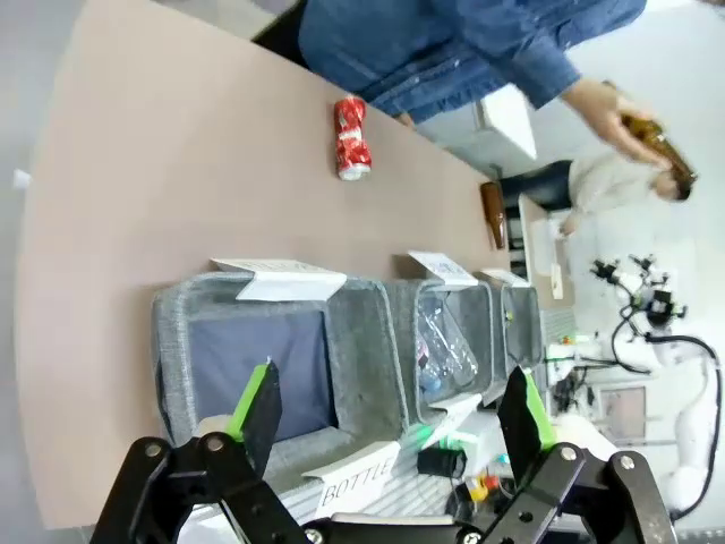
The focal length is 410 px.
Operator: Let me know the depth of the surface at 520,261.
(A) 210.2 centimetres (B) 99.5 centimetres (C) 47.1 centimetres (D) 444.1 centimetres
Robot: A
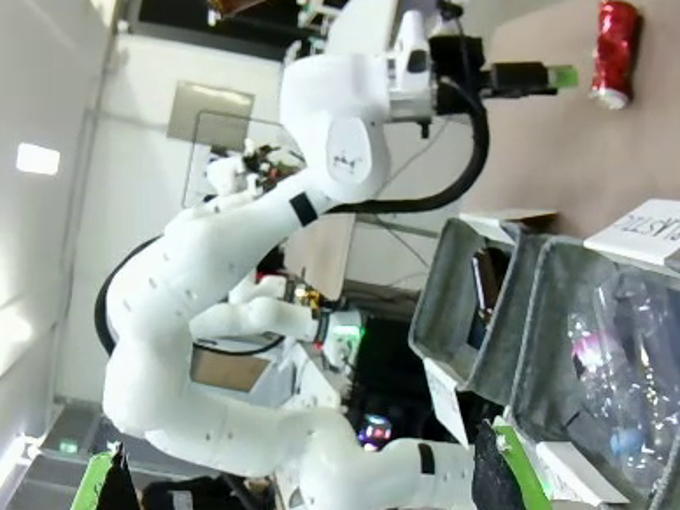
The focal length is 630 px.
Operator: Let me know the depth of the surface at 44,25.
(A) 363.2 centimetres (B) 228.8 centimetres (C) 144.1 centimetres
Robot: A
